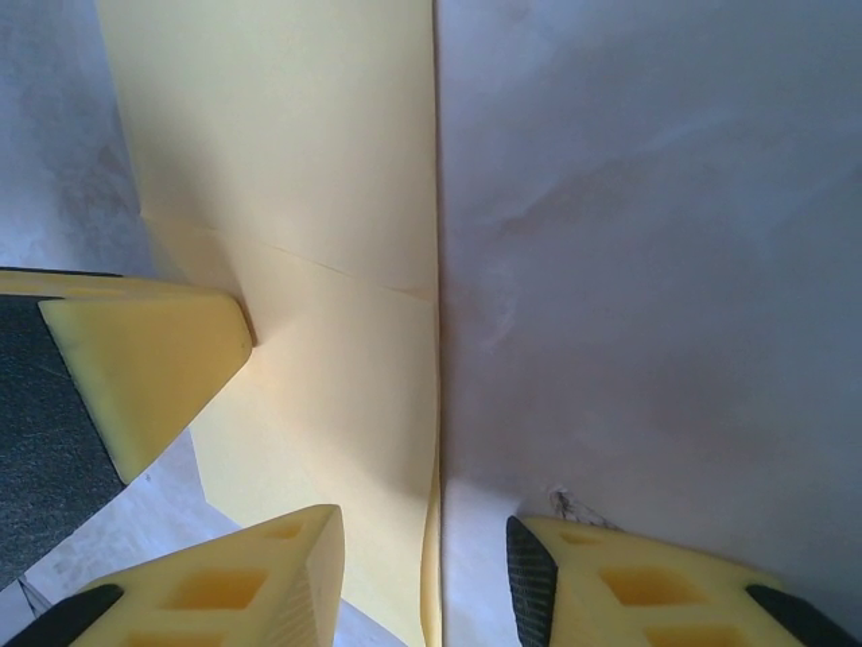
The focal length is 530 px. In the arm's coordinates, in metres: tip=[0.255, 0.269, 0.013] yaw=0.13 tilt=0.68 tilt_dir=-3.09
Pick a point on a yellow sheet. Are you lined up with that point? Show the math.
Yellow sheet: at (279, 117)
Spot straight below the gripper: (455, 510)
Offset right in the picture ≈ -0.039 m
Offset up in the picture ≈ 0.068 m
Picture right, in the arm's axes = (cos(yaw), sin(yaw)) = (cos(0.13), sin(0.13)) = (0.992, 0.130)
Picture up, in the arm's axes = (-sin(yaw), cos(yaw)) = (-0.130, 0.992)
Move = offset right × picture right + offset up × picture up = -0.039 × (0.992, 0.130) + 0.068 × (-0.130, 0.992) = (-0.048, 0.062) m
Target = tip + move = (0.255, 0.269) + (-0.048, 0.062) = (0.207, 0.331) m
Distance to move = √((-0.048)² + 0.062²) = 0.078 m
Lined up (within 0.02 m)? 0.078 ≥ 0.02, so no
